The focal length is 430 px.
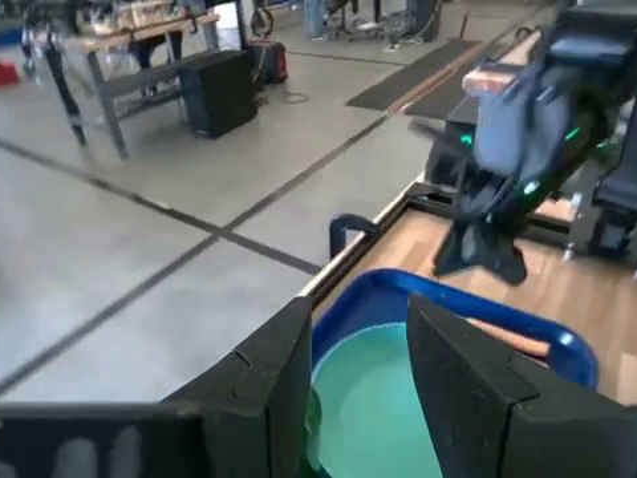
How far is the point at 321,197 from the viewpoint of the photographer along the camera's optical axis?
274.1cm

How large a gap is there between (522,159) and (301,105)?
4.165 metres

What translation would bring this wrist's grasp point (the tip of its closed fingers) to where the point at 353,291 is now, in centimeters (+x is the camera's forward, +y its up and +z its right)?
(57.6, -6.4, 4.4)

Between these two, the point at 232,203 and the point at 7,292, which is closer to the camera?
the point at 7,292

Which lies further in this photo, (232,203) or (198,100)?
(198,100)

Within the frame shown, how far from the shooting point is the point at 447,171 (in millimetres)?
376

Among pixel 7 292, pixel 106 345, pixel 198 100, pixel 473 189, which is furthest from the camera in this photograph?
pixel 198 100

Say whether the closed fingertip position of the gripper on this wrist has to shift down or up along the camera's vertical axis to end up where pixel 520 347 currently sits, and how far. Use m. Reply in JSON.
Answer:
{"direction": "down", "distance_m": 0.129}

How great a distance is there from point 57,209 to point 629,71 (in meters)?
3.191

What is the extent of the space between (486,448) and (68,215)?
3.136m

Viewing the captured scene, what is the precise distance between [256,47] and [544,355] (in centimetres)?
469.2

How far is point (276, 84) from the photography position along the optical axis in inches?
192.83

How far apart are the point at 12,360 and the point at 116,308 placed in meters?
0.438

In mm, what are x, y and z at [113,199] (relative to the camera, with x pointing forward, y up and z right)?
(2895, 262, -1373)

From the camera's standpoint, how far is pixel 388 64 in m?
5.354

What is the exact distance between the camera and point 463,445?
0.074 metres

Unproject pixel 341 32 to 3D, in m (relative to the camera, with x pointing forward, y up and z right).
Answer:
(6.326, 3.036, 0.345)

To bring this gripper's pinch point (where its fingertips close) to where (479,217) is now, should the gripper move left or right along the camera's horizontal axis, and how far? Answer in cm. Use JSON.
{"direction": "right", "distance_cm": 12.1}

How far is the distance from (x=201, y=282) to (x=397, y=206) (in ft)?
4.790

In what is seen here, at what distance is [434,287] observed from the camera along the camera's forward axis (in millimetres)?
679

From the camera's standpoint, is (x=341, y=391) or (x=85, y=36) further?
(x=85, y=36)

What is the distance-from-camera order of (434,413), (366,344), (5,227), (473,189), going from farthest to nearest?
(5,227) > (366,344) > (473,189) > (434,413)

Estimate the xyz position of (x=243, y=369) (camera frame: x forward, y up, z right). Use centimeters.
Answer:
(6.7, -2.1, -1.2)

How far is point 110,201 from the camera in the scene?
113.32 inches

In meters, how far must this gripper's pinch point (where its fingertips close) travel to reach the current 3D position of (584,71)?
0.287

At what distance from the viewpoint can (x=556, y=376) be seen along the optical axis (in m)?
0.066

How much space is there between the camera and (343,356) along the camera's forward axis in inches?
22.07
